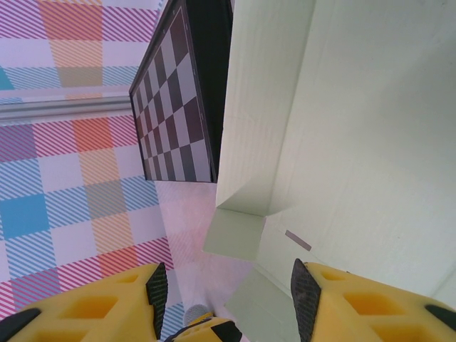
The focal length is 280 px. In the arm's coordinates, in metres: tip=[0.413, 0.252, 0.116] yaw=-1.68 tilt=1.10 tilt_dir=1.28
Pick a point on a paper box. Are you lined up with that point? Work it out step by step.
Paper box: at (356, 142)
Where the gripper would land, going straight down: (415, 212)
Gap right in the image ≈ -0.036 m
Gap up in the image ≈ 0.028 m
Image right, in the arm's axes = (cos(yaw), sin(yaw)) = (cos(-1.68), sin(-1.68)) = (-0.109, -0.994)
Image up, in the arm's axes = (-sin(yaw), cos(yaw)) = (0.994, -0.109)
Move = gap right × image right + gap up × image up = -0.036 × (-0.109, -0.994) + 0.028 × (0.994, -0.109) = (0.032, 0.033) m
Goal = tip + move = (0.413, 0.252) + (0.032, 0.033) = (0.445, 0.285) m
Distance to move = √(0.032² + 0.033²) = 0.046 m
Lined up (within 0.02 m)? 0.046 ≥ 0.02, so no
